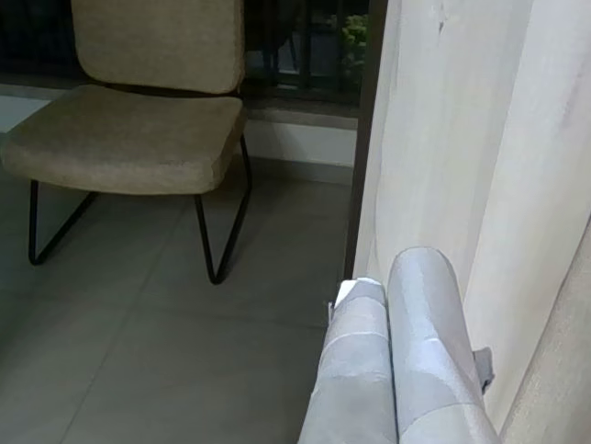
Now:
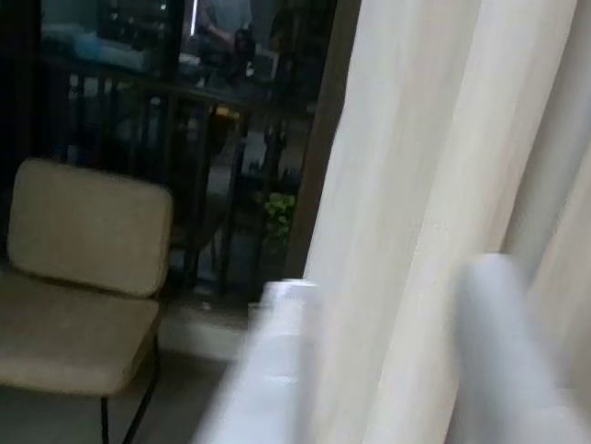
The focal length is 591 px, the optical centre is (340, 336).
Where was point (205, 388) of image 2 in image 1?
[300, 195]
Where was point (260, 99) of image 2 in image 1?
out of view
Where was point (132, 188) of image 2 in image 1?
out of view
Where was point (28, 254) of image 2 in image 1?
[99, 59]
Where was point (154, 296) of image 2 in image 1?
[235, 92]
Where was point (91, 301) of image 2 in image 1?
[171, 104]
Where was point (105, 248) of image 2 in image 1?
[177, 43]
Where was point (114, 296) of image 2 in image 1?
[193, 97]
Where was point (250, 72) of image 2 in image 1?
out of view
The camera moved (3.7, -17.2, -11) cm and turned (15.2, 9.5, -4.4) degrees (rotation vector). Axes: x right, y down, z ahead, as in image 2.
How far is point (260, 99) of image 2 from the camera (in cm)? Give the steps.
In image 1: out of view, so can't triangulate
Depth ≈ 210.0 cm
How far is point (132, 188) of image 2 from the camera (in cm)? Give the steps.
In image 1: out of view, so can't triangulate
Depth ≈ 200.5 cm
